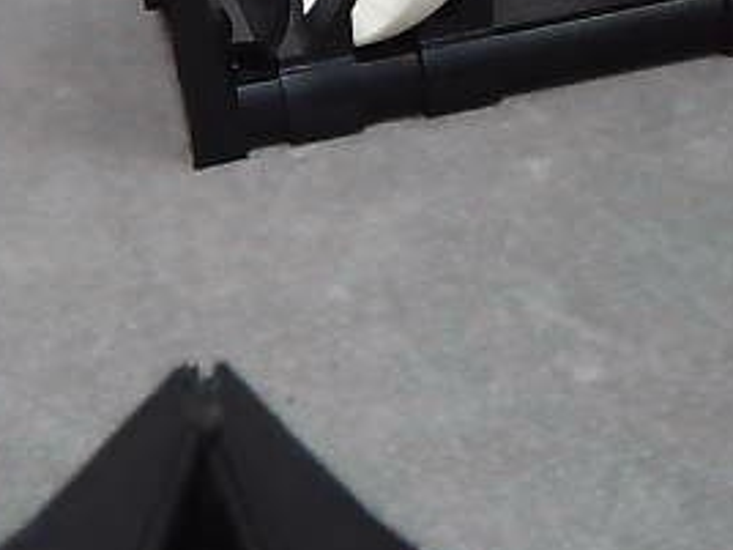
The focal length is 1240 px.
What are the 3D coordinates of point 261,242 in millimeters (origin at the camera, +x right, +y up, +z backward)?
(-28, 9, -332)

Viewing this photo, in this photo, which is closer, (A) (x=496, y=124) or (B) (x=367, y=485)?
(B) (x=367, y=485)

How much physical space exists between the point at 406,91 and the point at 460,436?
125mm

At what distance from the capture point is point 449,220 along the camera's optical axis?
336 mm

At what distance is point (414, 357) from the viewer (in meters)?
0.30

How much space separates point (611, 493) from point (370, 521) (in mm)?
178

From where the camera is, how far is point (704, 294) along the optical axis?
12.25 inches

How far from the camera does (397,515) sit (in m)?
0.26

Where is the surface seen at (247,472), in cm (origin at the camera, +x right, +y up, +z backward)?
(-1.0, -1.6, -10.4)

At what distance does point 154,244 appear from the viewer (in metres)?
0.33

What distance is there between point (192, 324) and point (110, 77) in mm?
127

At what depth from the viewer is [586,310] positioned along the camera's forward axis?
30.8cm

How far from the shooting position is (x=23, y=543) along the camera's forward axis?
0.300ft

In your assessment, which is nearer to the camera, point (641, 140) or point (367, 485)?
point (367, 485)

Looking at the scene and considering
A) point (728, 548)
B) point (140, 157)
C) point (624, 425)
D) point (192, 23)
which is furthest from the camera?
point (140, 157)

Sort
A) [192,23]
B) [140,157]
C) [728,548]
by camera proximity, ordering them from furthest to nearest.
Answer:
[140,157], [192,23], [728,548]

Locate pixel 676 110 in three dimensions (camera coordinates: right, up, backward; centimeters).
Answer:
(8.8, 4.8, -36.9)

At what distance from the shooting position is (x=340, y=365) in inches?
11.68

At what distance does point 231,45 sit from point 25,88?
2.97 inches

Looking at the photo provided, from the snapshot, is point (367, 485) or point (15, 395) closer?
point (367, 485)

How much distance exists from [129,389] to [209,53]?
0.10 m

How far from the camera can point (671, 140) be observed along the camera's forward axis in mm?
358

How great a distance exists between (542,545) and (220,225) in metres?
0.13
